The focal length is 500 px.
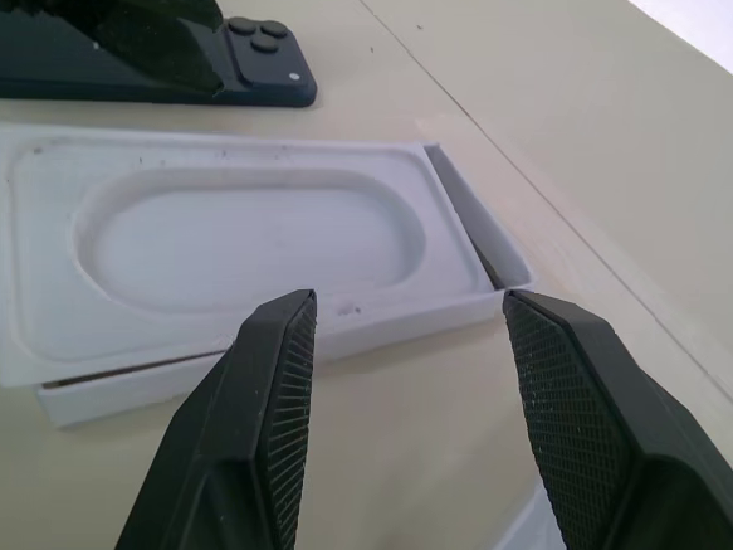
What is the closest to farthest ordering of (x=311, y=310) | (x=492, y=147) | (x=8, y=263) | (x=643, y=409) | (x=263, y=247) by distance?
(x=643, y=409) < (x=311, y=310) < (x=8, y=263) < (x=263, y=247) < (x=492, y=147)

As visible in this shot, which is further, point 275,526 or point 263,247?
point 263,247

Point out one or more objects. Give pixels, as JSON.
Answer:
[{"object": "white moulded insert", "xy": [235, 222]}]

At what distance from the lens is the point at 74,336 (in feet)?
0.437

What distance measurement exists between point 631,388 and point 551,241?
0.216 metres

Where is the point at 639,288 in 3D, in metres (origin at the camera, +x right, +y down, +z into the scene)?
(0.146, 0.007, 0.263)

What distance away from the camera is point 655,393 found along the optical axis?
0.208 ft

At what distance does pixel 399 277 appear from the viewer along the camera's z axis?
0.205 metres

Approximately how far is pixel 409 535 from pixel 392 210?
0.132 metres

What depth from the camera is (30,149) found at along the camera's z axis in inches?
6.52

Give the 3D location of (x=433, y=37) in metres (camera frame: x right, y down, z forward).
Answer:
(0.054, -0.191, 0.397)

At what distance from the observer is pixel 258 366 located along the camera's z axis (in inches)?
2.73

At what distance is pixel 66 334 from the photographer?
133mm

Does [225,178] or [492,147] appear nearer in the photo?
[225,178]

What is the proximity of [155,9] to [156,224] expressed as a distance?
0.072m

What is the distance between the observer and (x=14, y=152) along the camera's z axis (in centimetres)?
16.2

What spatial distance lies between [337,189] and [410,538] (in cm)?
14.2

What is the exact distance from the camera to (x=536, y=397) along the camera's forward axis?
0.085 meters
